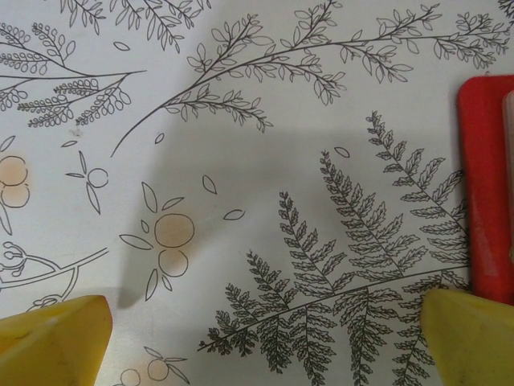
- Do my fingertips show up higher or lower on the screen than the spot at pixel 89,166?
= lower
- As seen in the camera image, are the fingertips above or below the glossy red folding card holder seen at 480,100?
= below
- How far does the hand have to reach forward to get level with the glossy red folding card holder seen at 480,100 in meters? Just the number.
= 0.027
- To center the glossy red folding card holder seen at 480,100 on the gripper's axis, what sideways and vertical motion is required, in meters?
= 0.065 to the right, 0.056 up
